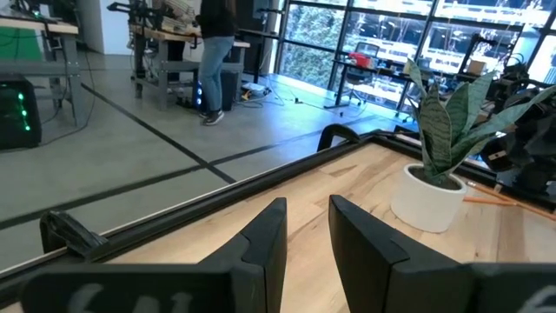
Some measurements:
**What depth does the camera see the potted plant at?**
16.6 inches

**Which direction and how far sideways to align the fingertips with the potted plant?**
8.2 inches right

